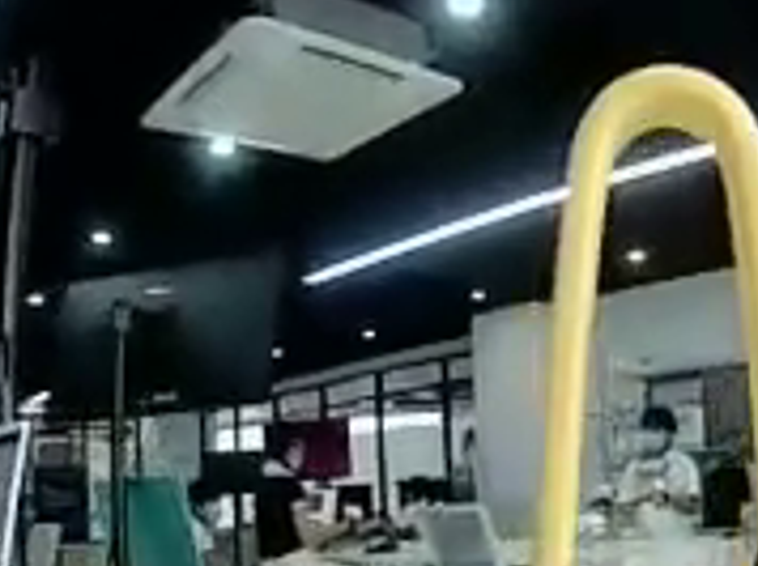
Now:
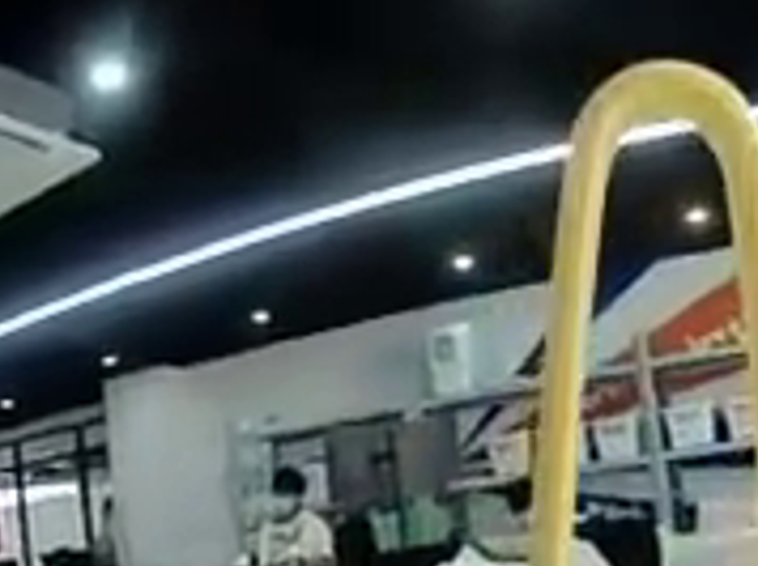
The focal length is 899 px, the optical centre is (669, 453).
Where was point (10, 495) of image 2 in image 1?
[368, 422]
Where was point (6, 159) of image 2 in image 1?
[359, 89]
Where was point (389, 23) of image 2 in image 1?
out of view
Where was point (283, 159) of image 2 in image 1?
hidden
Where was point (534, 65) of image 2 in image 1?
out of view
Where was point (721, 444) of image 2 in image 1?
out of view
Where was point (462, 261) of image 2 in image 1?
out of view
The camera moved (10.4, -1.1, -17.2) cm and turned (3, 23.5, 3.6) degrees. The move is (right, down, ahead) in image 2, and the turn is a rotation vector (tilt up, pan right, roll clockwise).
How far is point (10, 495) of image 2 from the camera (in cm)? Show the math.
Same point in image 1: (368, 422)
Lens distortion: too large to triangulate
Depth by eye ≈ 481.5 cm
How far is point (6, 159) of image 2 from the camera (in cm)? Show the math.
Same point in image 1: (359, 89)
Lens distortion: too large to triangulate
Depth by eye ≈ 245.2 cm
